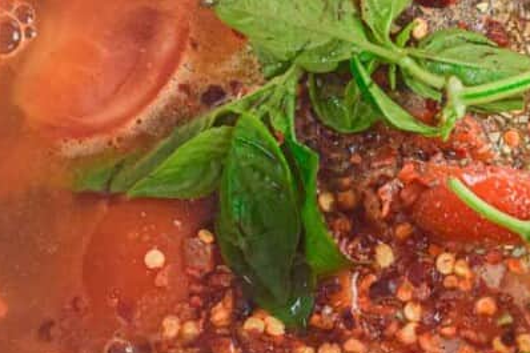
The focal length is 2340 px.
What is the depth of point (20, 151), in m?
0.48
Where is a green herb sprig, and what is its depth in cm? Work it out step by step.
Location: (337, 99)
Opposite edges: (109, 195), (460, 31)
Apparent size = sqrt((460 - 109)^2 + (195 - 31)^2) = 387 px
True size ≈ 7.8 cm
Depth = focal length * true size / apparent size = 2340 * 7.8 / 387 = 47.2 cm
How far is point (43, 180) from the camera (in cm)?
47.9
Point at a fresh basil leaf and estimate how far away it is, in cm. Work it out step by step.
Location: (260, 217)
Opposite edges: (245, 112), (278, 316)
Apparent size = sqrt((278 - 245)^2 + (316 - 112)^2) = 207 px
True size ≈ 4.0 cm
Depth = focal length * true size / apparent size = 2340 * 4.0 / 207 = 45.2 cm
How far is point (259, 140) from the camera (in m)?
0.46
